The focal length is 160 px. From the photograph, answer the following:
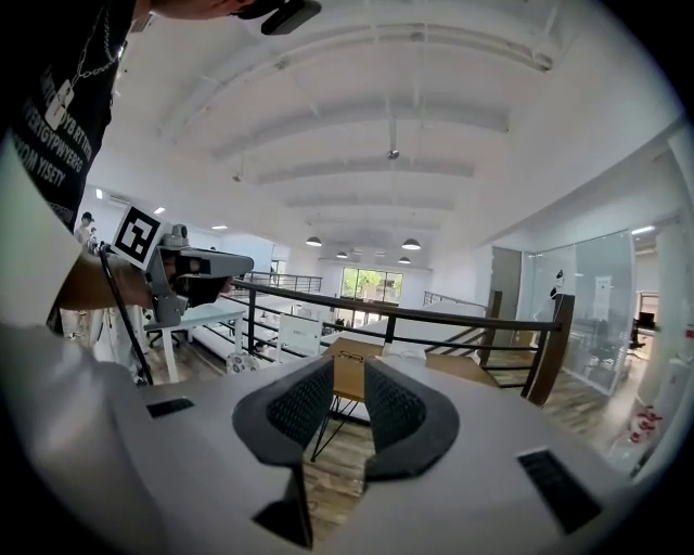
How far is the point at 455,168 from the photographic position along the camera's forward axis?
2876mm

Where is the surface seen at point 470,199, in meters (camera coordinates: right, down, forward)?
(2.880, -1.821, 3.107)

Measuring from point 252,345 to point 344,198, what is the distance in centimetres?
485.6

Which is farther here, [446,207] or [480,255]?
[446,207]

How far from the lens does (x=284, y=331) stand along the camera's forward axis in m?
1.289

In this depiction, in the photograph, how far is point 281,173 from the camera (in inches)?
156.99

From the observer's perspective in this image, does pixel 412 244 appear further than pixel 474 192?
Yes

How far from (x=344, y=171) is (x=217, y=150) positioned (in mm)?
3156

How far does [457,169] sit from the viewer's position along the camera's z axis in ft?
9.436

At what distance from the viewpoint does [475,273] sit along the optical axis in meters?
3.246

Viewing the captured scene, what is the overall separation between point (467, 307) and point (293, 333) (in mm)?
2754

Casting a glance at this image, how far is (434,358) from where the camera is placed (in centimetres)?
98.5

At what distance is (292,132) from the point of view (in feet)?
7.753

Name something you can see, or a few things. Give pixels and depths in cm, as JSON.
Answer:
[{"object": "tan black-legged wooden table", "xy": [447, 365], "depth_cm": 86.9}]

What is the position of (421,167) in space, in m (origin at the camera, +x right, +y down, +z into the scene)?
(1.666, -2.489, 3.110)

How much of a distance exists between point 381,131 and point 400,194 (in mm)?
2211

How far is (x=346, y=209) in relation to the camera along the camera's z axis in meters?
5.657

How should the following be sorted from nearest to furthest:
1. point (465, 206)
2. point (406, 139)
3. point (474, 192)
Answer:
point (406, 139)
point (474, 192)
point (465, 206)
